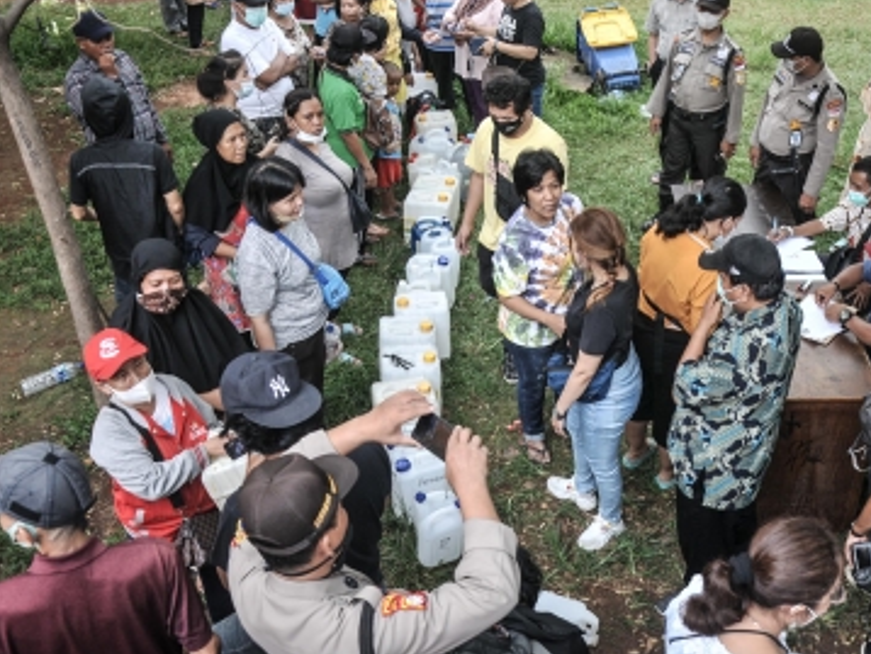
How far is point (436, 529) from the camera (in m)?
4.750
